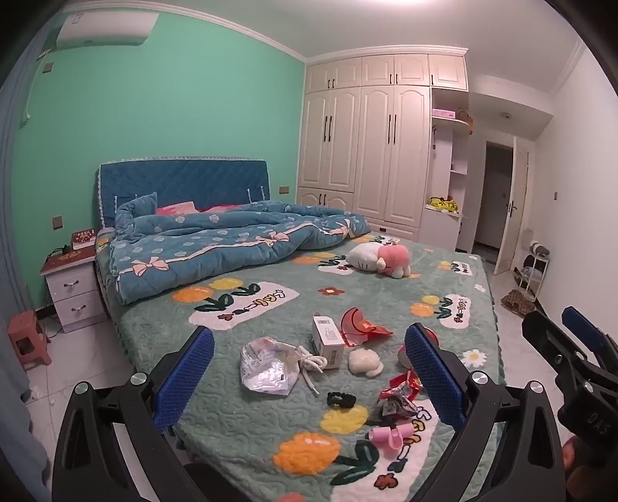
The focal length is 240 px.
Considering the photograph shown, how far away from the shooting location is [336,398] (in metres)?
0.364

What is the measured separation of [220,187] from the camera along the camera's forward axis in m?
2.059

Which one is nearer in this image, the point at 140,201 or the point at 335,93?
the point at 140,201

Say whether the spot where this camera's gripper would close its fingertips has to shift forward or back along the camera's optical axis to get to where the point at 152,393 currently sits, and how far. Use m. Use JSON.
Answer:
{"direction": "back", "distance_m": 0.065}

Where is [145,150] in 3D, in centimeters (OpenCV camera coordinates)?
(-131.0, -92.8, 142.3)

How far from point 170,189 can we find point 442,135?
9.012ft

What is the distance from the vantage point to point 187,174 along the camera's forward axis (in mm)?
1755

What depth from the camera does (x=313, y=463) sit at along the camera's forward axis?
0.820 feet

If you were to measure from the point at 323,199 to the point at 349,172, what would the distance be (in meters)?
0.494

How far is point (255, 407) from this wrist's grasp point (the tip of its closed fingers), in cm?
30.7

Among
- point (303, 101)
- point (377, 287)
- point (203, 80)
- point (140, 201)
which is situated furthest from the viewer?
point (303, 101)

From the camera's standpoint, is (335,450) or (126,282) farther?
(126,282)

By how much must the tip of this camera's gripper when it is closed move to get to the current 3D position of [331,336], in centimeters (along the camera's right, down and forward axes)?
(4.7, 10.6, 32.7)

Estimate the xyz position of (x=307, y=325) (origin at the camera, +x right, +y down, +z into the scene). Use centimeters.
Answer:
(-0.2, 15.3, 59.9)

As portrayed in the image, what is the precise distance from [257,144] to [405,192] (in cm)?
167.3

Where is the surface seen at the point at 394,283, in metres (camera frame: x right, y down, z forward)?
(0.334, 0.068, 0.871)

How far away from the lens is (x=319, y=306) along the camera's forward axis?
70.3 cm

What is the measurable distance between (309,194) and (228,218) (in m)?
1.908

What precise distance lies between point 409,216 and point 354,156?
2.987 feet

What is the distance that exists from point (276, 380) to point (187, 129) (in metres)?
2.145

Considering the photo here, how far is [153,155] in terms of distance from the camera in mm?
1498

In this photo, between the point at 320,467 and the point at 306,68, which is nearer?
the point at 320,467

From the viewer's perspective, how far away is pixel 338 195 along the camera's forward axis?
2721 millimetres

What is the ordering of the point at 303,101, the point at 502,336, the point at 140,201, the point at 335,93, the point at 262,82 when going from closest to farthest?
the point at 140,201 → the point at 502,336 → the point at 262,82 → the point at 335,93 → the point at 303,101

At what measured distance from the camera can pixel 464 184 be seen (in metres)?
2.270

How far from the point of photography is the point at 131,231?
927 mm

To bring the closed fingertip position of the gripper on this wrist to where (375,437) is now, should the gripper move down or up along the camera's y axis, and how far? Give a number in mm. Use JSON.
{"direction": "down", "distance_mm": 215}
